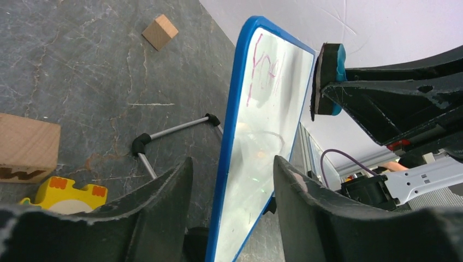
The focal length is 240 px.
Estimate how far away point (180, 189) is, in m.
0.113
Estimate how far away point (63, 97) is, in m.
0.190
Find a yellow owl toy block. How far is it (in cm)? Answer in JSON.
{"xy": [66, 200], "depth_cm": 14.4}
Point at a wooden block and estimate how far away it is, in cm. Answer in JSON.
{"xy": [29, 136], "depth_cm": 13.4}
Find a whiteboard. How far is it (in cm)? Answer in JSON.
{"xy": [274, 58], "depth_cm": 16.2}
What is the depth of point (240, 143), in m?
0.148
